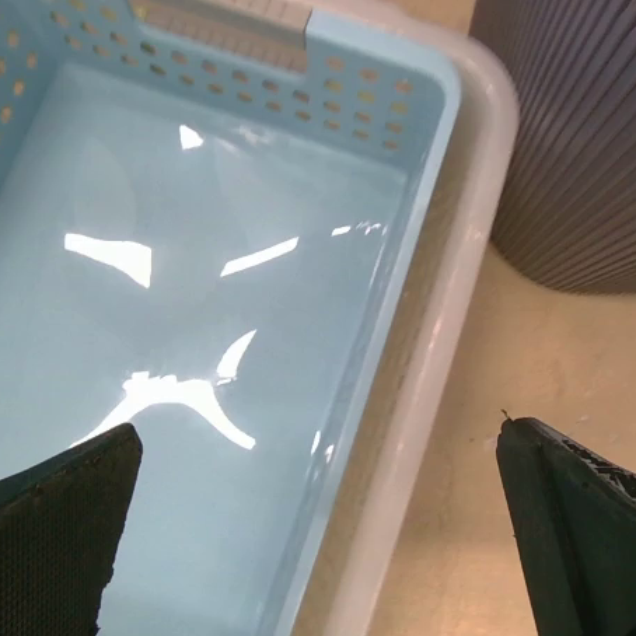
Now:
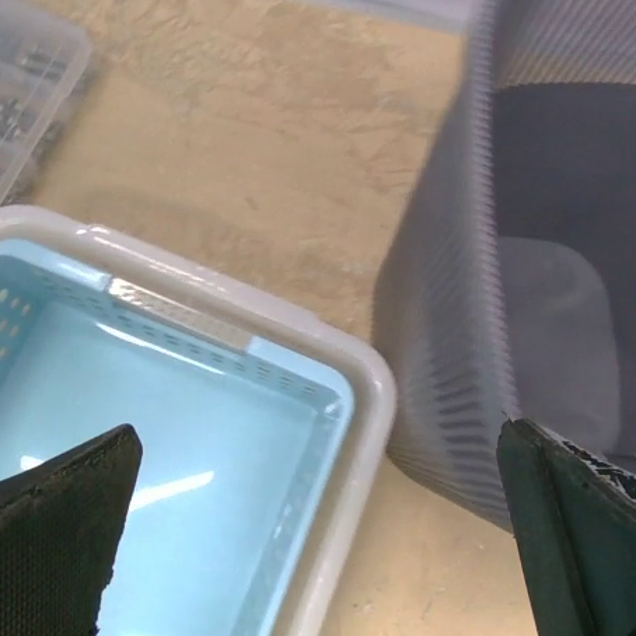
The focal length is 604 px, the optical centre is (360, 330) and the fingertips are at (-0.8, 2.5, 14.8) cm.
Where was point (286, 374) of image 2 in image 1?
[362, 103]
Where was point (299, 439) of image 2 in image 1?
[383, 217]
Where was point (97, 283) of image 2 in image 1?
out of view
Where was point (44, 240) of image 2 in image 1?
out of view
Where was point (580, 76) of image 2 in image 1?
out of view
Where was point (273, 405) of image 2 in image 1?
[348, 172]
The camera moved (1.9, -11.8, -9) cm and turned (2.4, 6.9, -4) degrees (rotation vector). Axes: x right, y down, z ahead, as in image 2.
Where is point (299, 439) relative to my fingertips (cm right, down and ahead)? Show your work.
Same point in image 1: (383, 217)
Lens distortion: small
With the camera's turn undone = (383, 217) rotated by (-2.4, -6.9, 4) degrees = (317, 242)
Shift in y = 242 − 439 = -197 px
Pixels from centre = 242 − 330 = -88 px
Depth = (focal length × move down − pixels from centre × move ahead) / shift = (604 × (-11.8) − (-88) × (-9)) / (-197) = (-7127.2 − 792) / (-197) = -7919.2 / (-197) = 40.2 cm
Right of the camera = (x − centre x) × depth / focal length = (299 − 360) × 40.2 / 604 = -4.1 cm
Down from the camera = (y − centre y) × depth / focal length = (439 − 330) × 40.2 / 604 = 7.3 cm
From the fingertips = (right, down, depth) − fingertips = (-4.1, 7.3, 40.2) − (-0.8, 2.5, 14.8) = (-3.3, 4.8, 25.4) cm
Between the fingers? no
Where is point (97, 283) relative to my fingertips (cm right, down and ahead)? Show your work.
Same point in image 1: out of view, so can't triangulate
Depth ≈ 31.5 cm
Right of the camera = (x − centre x) × depth / focal length = (97 − 360) × 31.5 / 604 = -13.7 cm
Down from the camera = (y − centre y) × depth / focal length = (283 − 330) × 31.5 / 604 = -2.5 cm
From the fingertips = (right, down, depth) − fingertips = (-13.7, -2.5, 31.5) − (-0.8, 2.5, 14.8) = (-12.9, -5.0, 16.7) cm
Between the fingers? no
